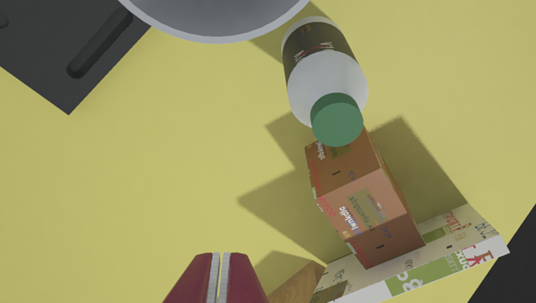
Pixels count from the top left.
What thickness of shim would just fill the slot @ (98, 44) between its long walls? 1.4 cm
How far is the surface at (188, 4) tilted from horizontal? 85 degrees
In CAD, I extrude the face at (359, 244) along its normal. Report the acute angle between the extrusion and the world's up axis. 0 degrees
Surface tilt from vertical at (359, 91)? 28 degrees
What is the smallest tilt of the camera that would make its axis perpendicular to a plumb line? 56 degrees
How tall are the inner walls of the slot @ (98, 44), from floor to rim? 0.9 cm
